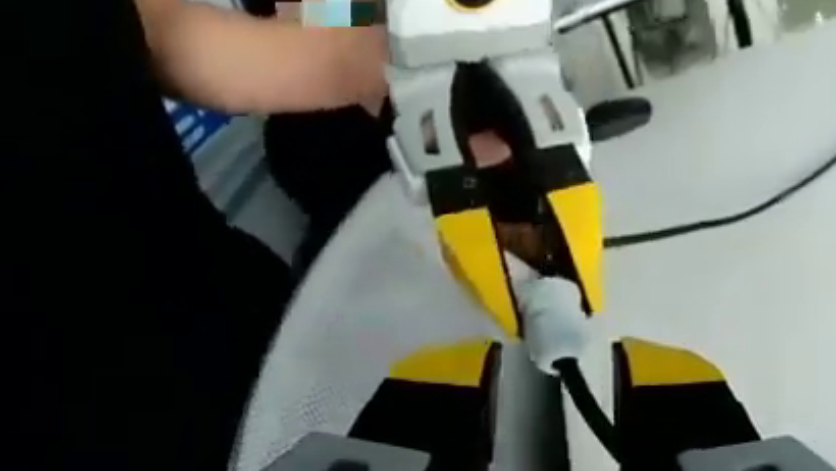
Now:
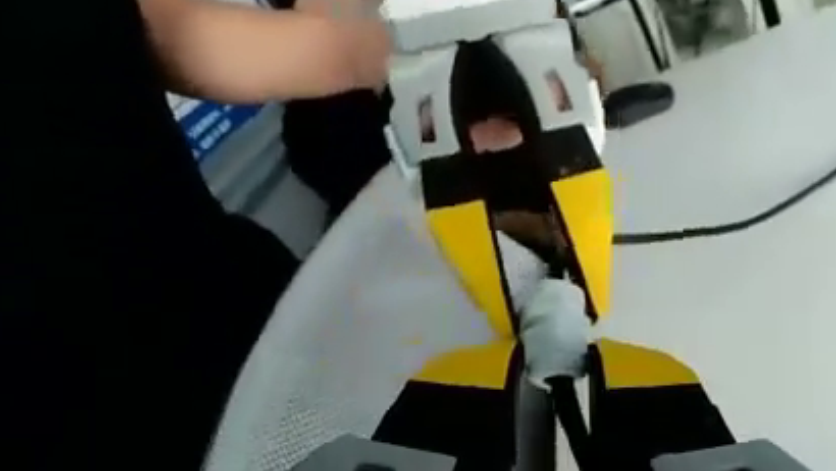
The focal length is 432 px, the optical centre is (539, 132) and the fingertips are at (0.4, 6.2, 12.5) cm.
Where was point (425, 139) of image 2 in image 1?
[428, 151]
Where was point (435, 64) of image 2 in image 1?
[436, 81]
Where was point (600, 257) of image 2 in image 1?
[593, 259]
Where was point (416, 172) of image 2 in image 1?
[422, 181]
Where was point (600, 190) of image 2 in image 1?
[591, 201]
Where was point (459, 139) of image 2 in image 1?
[462, 152]
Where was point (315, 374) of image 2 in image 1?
[329, 370]
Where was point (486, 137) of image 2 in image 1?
[480, 151]
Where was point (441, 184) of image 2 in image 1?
[445, 192]
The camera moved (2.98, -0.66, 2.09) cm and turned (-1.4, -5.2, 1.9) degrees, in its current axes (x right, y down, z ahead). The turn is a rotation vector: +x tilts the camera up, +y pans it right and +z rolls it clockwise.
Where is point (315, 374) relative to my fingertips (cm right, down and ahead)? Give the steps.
Match in image 1: (329, 370)
Lens distortion: too large to triangulate
Depth by eye ~ 21.4 cm
Right of the camera ~ -14.1 cm
Down from the camera ~ 15.2 cm
Offset = (right, down, depth) - fingertips = (-14.1, 15.2, 21.4) - (0.4, 6.2, 12.5) = (-14.5, 9.0, 8.9) cm
Between the fingers? no
